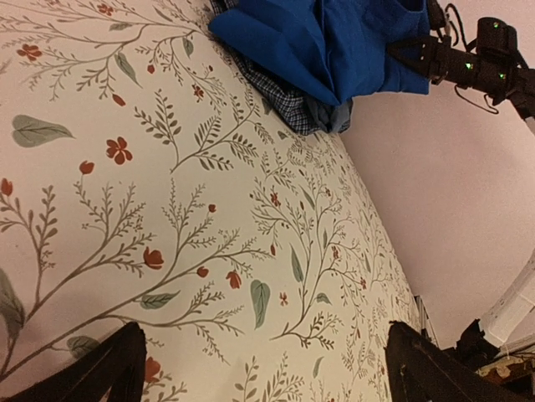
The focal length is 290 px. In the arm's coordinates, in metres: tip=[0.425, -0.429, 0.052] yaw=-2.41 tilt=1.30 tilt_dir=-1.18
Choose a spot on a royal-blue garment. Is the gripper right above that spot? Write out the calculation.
Royal-blue garment: pixel (323, 45)
Going straight down, the gripper lands at: (183, 350)
Error right in the picture ≈ 0.048 m
Error up in the picture ≈ 0.298 m
Picture right, in the arm's axes = (cos(yaw), sin(yaw)) = (cos(-2.41), sin(-2.41)) = (-0.744, -0.668)
Picture up, in the arm's axes = (-sin(yaw), cos(yaw)) = (0.668, -0.744)
Move = error right × picture right + error up × picture up = 0.048 × (-0.744, -0.668) + 0.298 × (0.668, -0.744) = (0.163, -0.254) m
Target = tip + move = (0.425, -0.429) + (0.163, -0.254) = (0.588, -0.683) m
Distance to move = √(0.163² + (-0.254)²) = 0.302 m
Lined up (within 0.02 m)? 0.302 ≥ 0.02, so no
